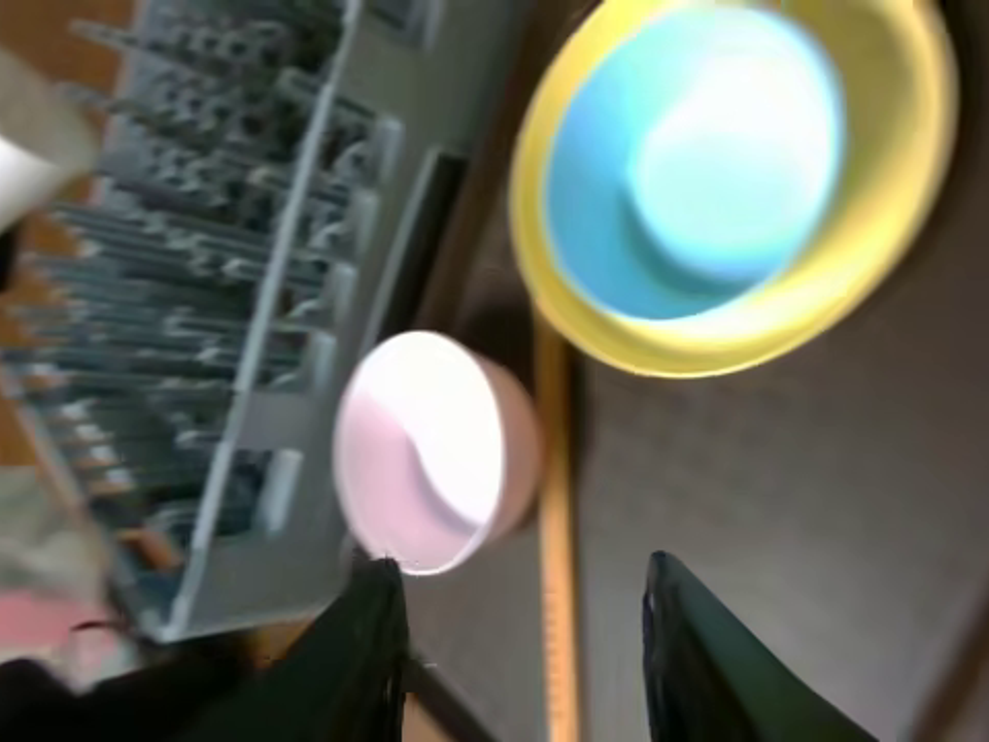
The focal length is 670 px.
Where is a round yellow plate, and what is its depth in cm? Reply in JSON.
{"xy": [880, 38], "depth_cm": 24.0}
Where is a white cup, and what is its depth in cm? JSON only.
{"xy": [3, 143], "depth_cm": 26.0}
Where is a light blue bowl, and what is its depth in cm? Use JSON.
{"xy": [703, 130], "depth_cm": 28.7}
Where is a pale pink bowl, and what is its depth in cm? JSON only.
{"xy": [437, 433], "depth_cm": 37.7}
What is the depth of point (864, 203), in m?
0.242
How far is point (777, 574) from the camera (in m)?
0.264
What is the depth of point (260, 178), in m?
0.503
